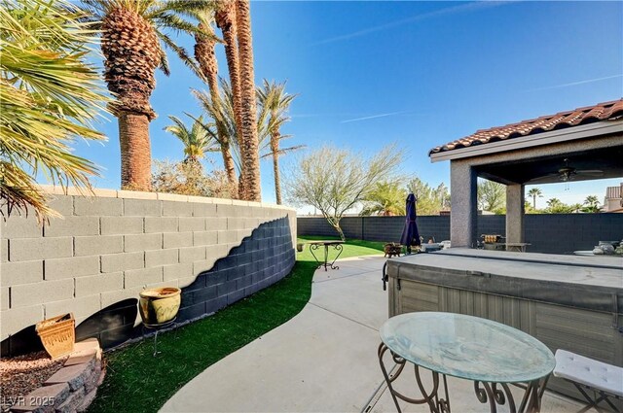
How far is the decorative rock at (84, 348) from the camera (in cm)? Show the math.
Opposite edges: (71, 352), (101, 349)
Real size ~ 30.8 cm
Size in the image = sqrt((101 - 71)**2 + (352 - 349)**2) = 30 px
Focal length ~ 250 px
Distance from the camera = focal length * real size / size in the image = 250 * 30.8 / 30 = 256.7 cm
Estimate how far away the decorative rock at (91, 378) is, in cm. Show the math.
Opposite edges: (98, 365), (88, 392)
Real size ~ 26.4 cm
Size in the image = sqrt((98 - 88)**2 + (392 - 365)**2) = 29 px
Distance from the camera = focal length * real size / size in the image = 250 * 26.4 / 29 = 227.6 cm
